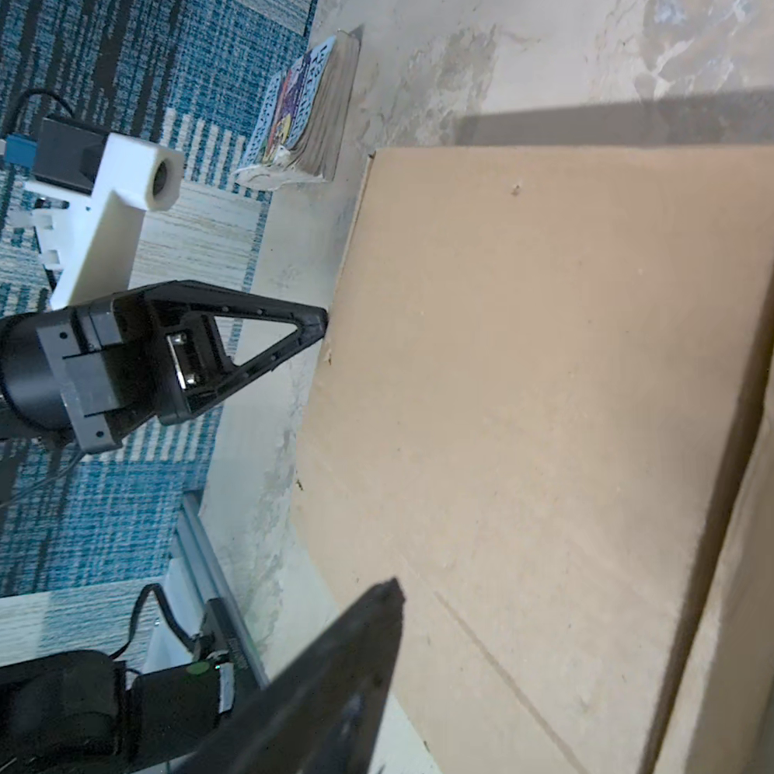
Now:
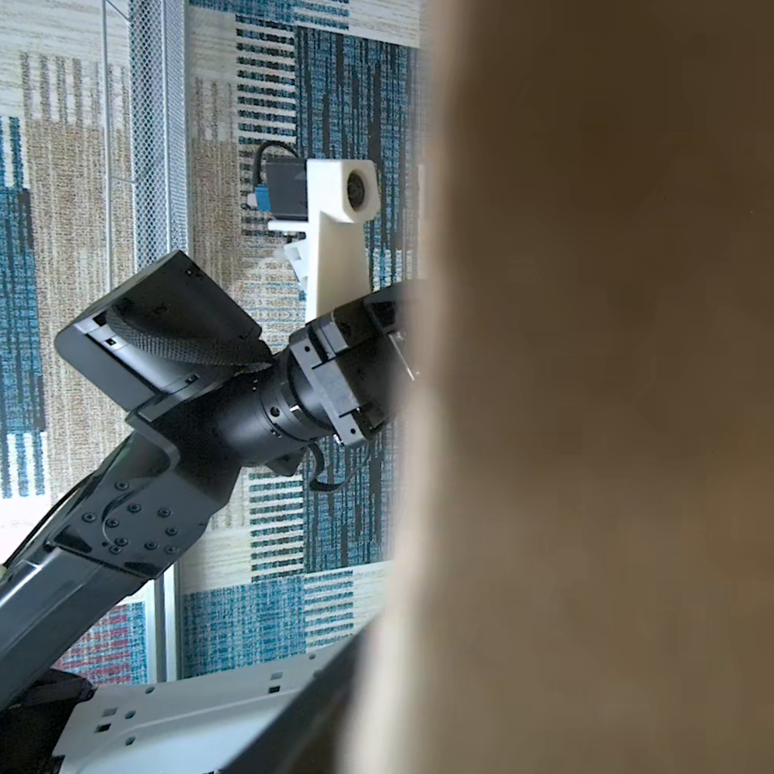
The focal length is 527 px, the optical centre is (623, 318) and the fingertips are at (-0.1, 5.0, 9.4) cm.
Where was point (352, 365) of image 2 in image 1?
[118, 362]
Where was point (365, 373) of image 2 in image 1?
[129, 373]
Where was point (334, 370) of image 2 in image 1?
[96, 364]
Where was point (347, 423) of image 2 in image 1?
[95, 424]
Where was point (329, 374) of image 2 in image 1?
[87, 368]
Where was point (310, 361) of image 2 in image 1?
[63, 349]
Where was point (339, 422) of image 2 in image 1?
[82, 422]
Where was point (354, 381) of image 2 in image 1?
[118, 380]
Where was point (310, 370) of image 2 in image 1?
[59, 359]
